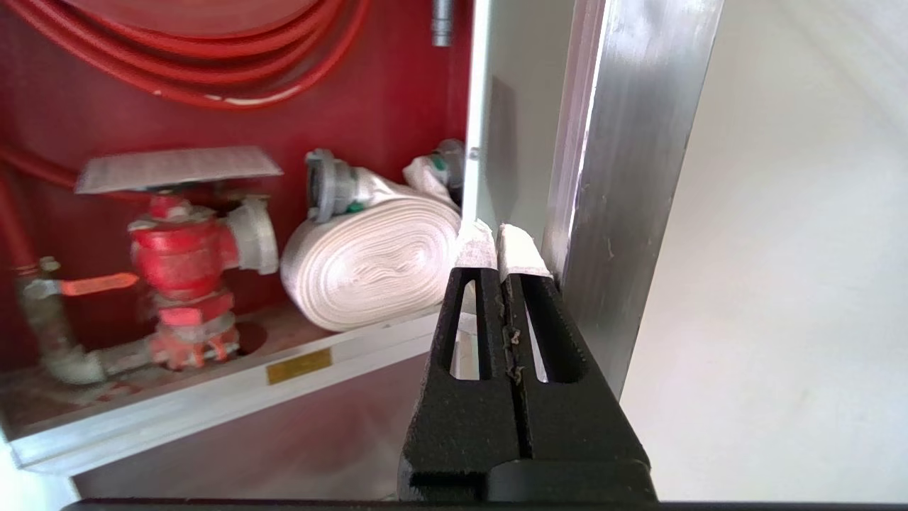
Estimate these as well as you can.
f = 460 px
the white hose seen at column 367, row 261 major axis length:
29 cm
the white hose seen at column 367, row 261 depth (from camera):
72 cm
